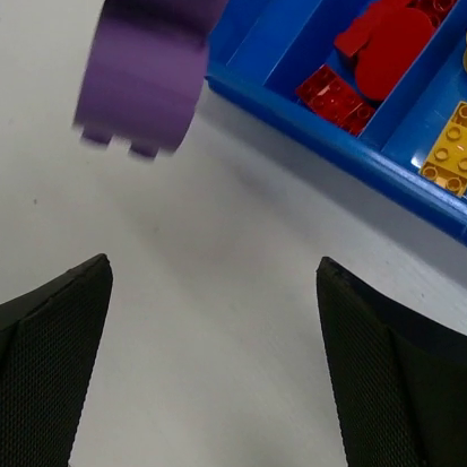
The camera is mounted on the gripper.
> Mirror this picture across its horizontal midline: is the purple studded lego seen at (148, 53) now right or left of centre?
left
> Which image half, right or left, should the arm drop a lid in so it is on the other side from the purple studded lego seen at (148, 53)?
right
